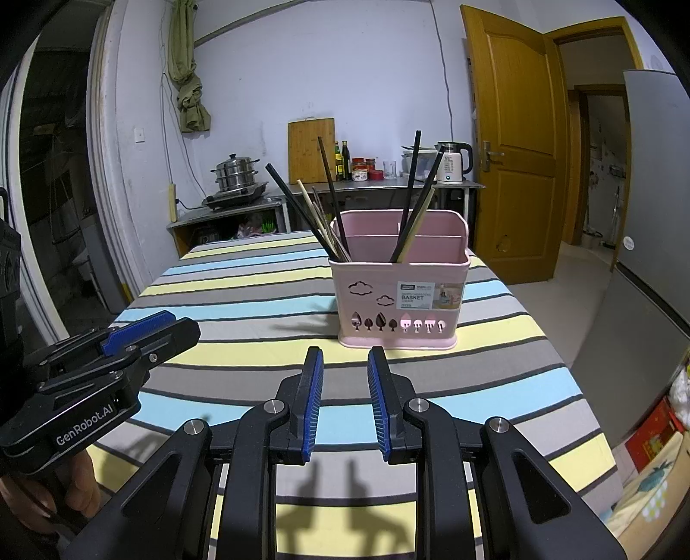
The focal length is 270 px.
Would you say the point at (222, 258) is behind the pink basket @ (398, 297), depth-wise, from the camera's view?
yes
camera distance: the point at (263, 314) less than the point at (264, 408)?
no
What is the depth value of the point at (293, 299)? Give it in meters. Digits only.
0.415
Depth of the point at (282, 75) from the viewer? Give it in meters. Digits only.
1.288
